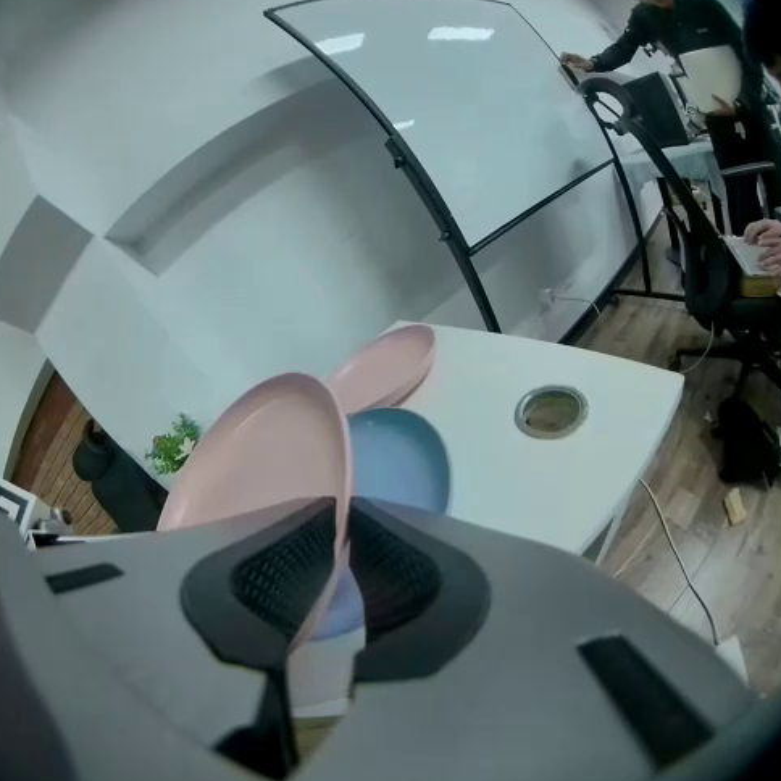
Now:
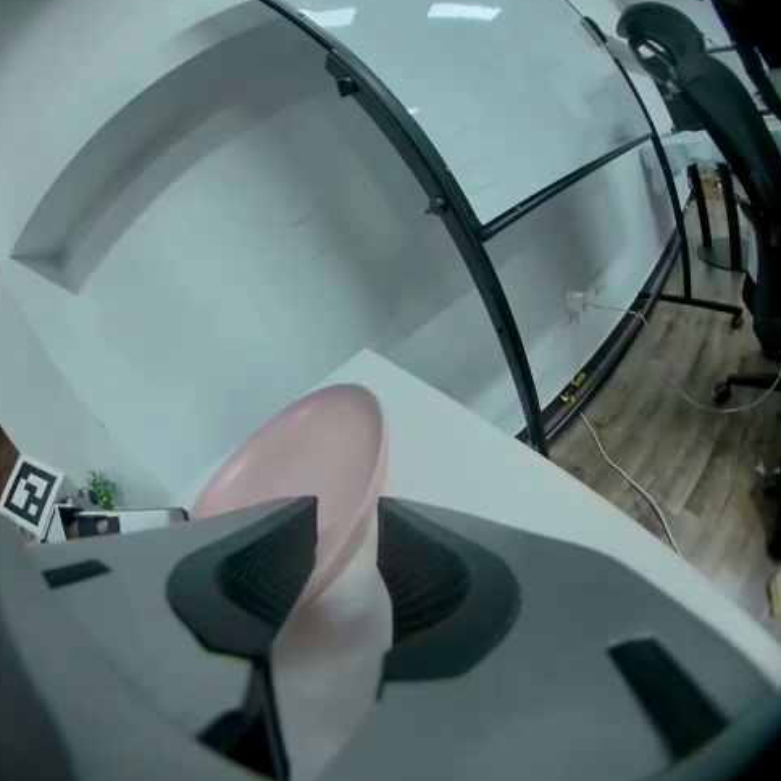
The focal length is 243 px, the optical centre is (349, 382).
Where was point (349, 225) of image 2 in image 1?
[380, 240]
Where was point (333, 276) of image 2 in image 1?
[368, 276]
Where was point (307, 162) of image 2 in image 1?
[351, 193]
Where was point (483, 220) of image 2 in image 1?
[470, 242]
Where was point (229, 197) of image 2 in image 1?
[296, 214]
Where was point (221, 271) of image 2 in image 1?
[289, 268]
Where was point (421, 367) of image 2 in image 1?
hidden
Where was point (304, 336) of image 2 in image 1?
[347, 318]
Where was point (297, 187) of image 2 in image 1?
[344, 212]
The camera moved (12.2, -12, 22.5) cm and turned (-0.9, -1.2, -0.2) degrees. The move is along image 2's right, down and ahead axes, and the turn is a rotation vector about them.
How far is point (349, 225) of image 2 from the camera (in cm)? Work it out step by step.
Same point in image 1: (380, 240)
Lens distortion: too large to triangulate
Depth by eye: about 51.9 cm
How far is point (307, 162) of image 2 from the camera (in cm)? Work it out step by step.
Same point in image 1: (351, 193)
Lens distortion: too large to triangulate
Depth by eye: about 45.4 cm
